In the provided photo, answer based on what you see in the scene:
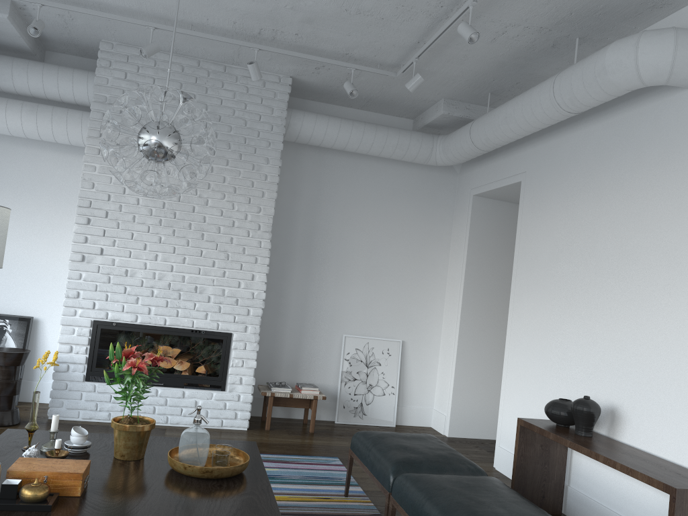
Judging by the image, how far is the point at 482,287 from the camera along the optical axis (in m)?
6.07

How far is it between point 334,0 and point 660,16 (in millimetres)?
2043

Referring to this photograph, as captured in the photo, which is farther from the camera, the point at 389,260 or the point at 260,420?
the point at 389,260

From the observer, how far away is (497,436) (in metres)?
5.01

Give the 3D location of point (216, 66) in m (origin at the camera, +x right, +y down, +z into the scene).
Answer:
(-1.14, -1.71, 5.30)

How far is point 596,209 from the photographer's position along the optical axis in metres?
4.11

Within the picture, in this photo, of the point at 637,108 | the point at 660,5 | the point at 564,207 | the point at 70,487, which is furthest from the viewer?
the point at 564,207

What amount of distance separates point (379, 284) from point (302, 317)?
0.89m

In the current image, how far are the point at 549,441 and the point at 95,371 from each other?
11.9ft

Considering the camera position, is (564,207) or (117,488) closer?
(117,488)

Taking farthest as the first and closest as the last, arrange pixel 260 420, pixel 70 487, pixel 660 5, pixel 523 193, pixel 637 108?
pixel 260 420 → pixel 523 193 → pixel 637 108 → pixel 660 5 → pixel 70 487

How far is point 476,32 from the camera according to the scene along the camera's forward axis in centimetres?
356

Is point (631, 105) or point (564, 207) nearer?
point (631, 105)

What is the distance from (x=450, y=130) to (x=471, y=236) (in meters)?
1.11

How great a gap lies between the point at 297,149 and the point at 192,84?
1255mm

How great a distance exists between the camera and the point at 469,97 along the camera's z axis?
548 cm

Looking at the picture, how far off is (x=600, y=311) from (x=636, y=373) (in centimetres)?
51

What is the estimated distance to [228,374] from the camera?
5264mm

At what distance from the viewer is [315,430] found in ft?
18.3

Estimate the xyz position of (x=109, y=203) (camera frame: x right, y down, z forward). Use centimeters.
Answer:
(-199, -46, 506)

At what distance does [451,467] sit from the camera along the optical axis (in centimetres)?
321

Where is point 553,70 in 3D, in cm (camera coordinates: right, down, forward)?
(164, -147, 466)

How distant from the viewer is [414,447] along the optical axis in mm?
3429
